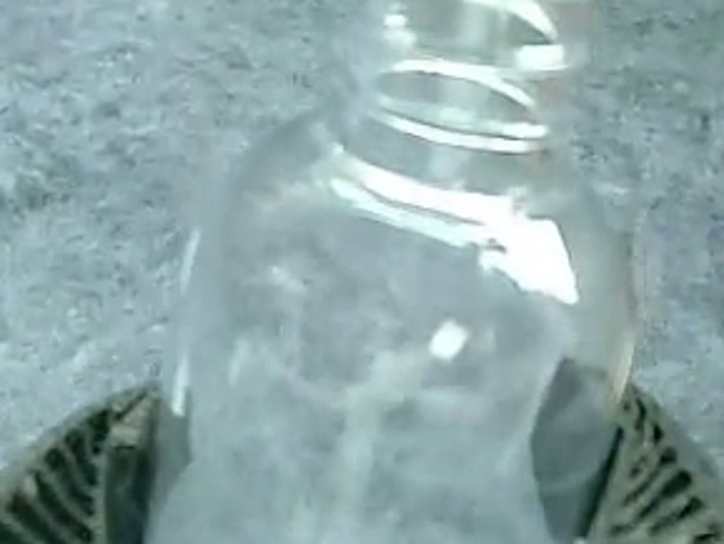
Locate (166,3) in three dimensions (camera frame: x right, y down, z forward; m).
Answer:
(-0.045, -0.062, 0.257)

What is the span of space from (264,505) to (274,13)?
0.556ft

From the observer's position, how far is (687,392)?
0.21 meters

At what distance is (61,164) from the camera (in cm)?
22.8

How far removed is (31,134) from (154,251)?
0.128 ft

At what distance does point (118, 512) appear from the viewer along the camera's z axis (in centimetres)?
10.8

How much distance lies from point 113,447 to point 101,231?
0.12m

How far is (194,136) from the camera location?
23.6cm

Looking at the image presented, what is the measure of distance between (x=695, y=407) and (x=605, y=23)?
0.336 ft

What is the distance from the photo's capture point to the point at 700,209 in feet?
0.79

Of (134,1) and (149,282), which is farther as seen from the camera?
(134,1)

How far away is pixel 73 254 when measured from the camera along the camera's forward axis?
0.22 metres

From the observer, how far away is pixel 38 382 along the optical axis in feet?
0.66

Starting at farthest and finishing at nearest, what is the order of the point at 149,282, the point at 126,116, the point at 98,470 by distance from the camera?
1. the point at 126,116
2. the point at 149,282
3. the point at 98,470

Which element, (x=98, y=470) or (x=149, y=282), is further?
(x=149, y=282)

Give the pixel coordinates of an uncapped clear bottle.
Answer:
[387,309]

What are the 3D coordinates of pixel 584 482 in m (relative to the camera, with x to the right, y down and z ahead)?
(0.022, 0.021, 0.115)

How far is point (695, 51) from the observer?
0.880 ft
